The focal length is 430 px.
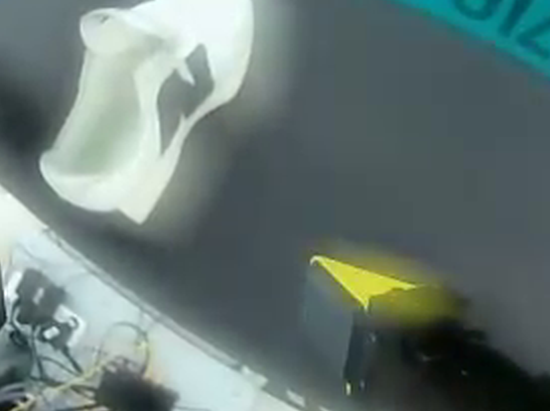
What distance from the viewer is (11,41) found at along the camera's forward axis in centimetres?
45.1

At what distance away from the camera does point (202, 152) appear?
41.0 cm

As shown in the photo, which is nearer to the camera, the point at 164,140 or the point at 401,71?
the point at 164,140

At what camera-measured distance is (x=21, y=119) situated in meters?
0.432

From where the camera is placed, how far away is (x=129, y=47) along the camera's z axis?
299 mm

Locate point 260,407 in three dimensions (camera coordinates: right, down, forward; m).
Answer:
(-0.004, 0.551, 1.068)

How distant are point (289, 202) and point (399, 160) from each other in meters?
0.113

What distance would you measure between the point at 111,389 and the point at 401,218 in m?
0.924

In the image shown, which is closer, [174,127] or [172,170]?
[174,127]

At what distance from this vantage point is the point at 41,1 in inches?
18.03

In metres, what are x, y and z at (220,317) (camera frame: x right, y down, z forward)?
(-0.046, 0.105, 0.387)

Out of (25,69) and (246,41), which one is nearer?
(246,41)

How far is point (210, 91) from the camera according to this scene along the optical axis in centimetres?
38.6

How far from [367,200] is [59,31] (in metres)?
0.413

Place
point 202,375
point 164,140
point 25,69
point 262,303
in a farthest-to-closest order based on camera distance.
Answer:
point 202,375 > point 25,69 > point 262,303 > point 164,140

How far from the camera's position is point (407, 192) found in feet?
1.282

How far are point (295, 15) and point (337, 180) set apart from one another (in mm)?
182

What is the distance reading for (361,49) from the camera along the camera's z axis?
413mm

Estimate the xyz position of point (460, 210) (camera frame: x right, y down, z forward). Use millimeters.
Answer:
(180, 13, 384)

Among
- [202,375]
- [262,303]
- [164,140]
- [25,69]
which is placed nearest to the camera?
[164,140]

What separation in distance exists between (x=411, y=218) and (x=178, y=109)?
0.238 m

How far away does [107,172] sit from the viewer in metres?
0.326

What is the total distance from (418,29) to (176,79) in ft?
0.866
